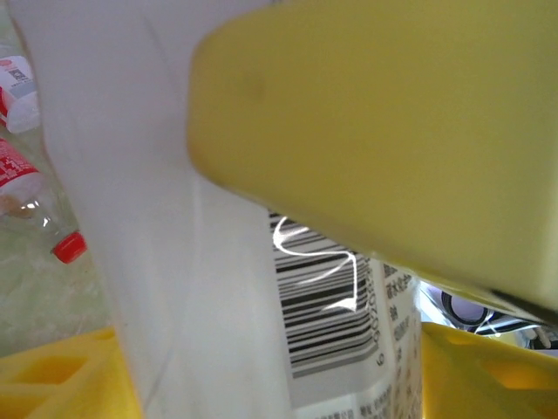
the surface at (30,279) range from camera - 333 mm
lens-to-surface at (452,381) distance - 73 mm
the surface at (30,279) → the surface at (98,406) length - 348 mm
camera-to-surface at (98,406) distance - 59 mm
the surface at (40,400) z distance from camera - 54 mm
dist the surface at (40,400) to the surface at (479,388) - 78 mm
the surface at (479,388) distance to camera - 66 mm
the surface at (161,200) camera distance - 47 mm
